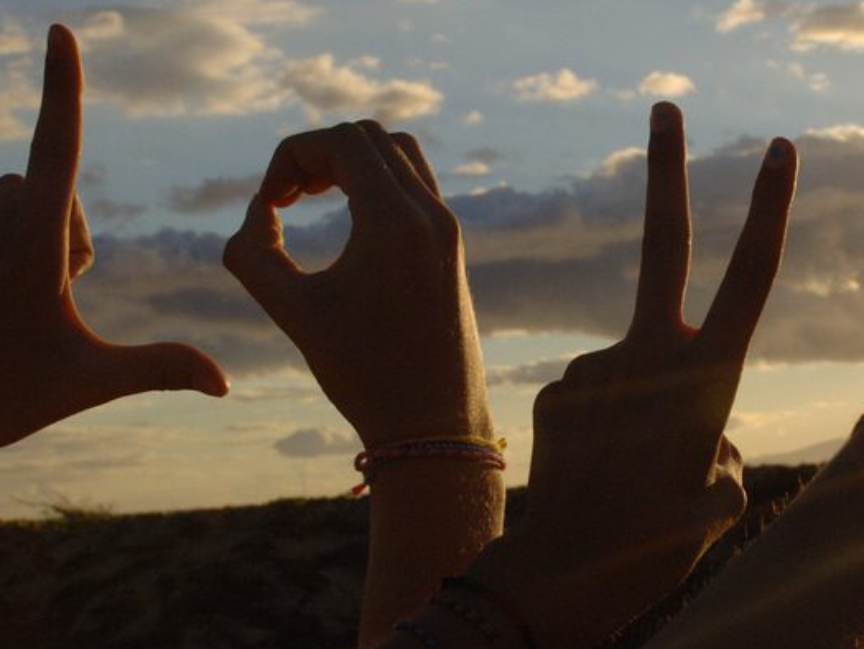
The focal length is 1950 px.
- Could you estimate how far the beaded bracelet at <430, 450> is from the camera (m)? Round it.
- Roughly 0.86 meters from the viewpoint.
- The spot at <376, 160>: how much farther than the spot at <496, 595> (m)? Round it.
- I'd say 0.16 meters.
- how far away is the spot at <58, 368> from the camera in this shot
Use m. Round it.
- I'd say 0.79 meters.
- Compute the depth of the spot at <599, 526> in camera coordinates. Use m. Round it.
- Around 0.72 meters.
